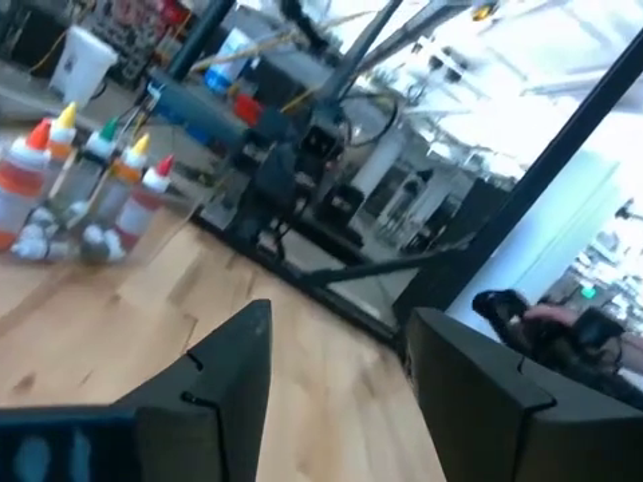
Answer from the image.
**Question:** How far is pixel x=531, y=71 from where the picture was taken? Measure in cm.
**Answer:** 351 cm

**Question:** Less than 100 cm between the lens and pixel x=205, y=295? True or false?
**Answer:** true

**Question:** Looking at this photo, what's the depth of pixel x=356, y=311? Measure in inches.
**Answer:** 24 in

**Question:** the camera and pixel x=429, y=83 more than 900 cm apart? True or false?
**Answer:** false

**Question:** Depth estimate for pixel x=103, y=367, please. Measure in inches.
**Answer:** 11 in

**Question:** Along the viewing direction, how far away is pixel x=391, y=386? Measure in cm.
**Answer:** 50 cm

